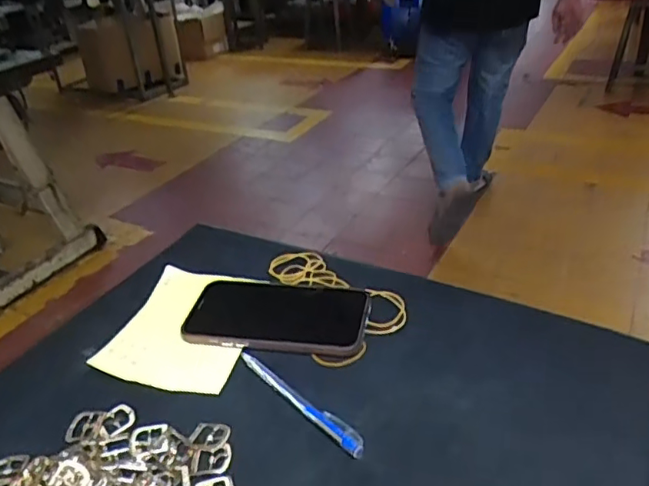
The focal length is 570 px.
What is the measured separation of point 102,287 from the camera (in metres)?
1.861

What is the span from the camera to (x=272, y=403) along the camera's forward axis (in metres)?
0.426

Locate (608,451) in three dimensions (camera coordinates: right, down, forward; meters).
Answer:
(0.192, 0.140, 0.382)

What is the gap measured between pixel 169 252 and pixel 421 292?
0.850 feet

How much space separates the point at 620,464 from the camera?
1.219ft

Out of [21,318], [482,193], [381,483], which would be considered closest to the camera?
[381,483]

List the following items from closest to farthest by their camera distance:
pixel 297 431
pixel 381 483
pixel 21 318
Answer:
pixel 381 483
pixel 297 431
pixel 21 318

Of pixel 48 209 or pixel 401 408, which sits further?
pixel 48 209

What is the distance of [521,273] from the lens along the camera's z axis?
6.065 feet

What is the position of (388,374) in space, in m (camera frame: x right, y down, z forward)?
(0.051, 0.104, 0.447)

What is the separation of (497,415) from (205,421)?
0.700ft

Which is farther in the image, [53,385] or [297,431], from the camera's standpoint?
[53,385]

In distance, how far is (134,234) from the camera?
6.791 feet

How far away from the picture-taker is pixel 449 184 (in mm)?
2006

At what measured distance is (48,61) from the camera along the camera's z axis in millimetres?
1561

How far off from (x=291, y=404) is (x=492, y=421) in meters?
0.147

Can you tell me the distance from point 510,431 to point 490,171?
2.023m

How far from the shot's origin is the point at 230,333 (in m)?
0.479

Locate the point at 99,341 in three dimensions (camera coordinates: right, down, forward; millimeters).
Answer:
(-197, 86, 496)

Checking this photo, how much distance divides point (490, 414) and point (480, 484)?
59 mm

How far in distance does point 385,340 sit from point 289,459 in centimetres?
13.5

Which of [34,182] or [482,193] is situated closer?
[34,182]

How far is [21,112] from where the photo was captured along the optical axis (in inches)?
65.19
